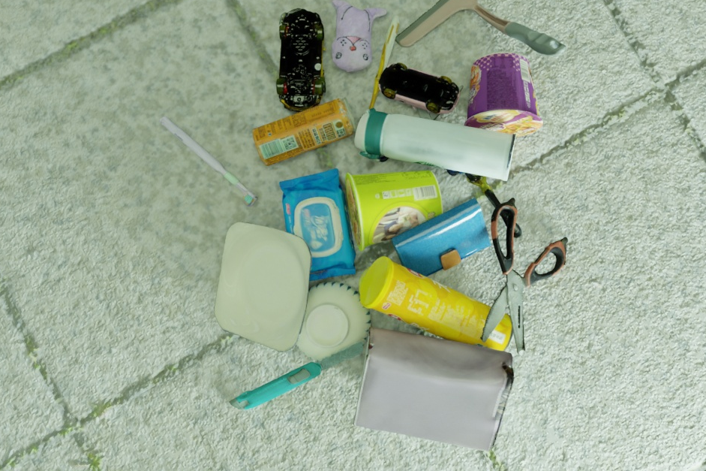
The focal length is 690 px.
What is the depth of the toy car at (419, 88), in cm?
101.3
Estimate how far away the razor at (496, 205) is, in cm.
101.6
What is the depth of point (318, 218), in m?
0.968
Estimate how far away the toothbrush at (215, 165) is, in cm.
101.9
